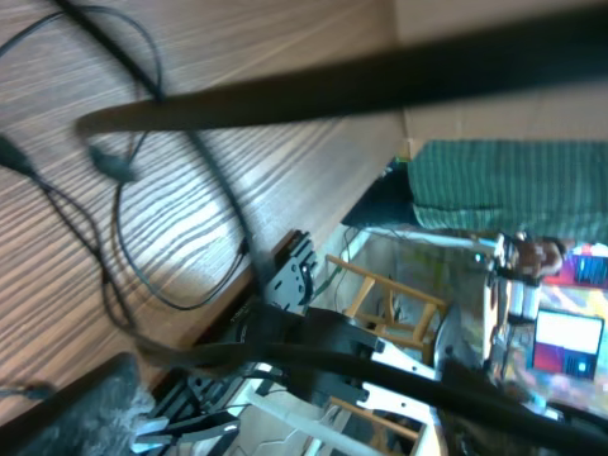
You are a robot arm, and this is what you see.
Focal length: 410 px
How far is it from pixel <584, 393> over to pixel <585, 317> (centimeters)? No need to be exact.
Approximately 49 centimeters.

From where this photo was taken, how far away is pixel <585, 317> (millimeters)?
About 2270 millimeters from the camera.

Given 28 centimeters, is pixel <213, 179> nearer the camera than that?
nope

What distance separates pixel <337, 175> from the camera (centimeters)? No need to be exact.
62 centimeters or so.

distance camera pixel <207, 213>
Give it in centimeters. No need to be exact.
42 centimeters or so.

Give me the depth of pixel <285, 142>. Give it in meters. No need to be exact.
Somewhere near 0.51 meters.

